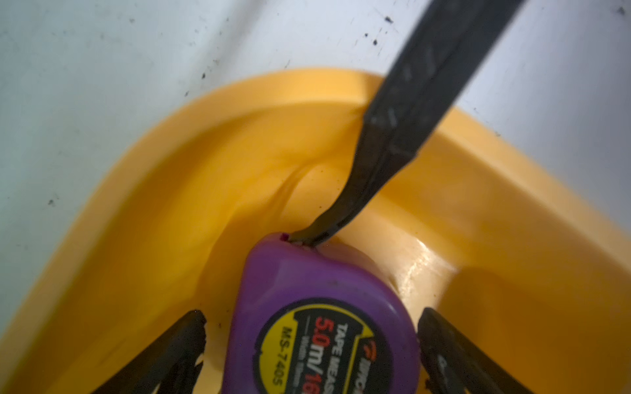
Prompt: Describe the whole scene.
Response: A purple tape measure with a round black and yellow label sits in a yellow-orange plastic container on a pale, speckled surface. A dark strap-like piece extends from the top of the tape measure up over the container's rim. Dark gripper fingers are visible on either side of the tape measure at the bottom of the view.

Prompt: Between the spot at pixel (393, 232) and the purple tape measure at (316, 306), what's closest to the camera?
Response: The purple tape measure at (316, 306)

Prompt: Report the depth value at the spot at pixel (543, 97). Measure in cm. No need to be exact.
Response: 11 cm

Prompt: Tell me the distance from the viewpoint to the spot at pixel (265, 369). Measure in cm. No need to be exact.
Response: 7 cm

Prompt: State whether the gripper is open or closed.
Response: Open, with its fingers apart

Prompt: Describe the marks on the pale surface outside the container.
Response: Small scattered dark specks

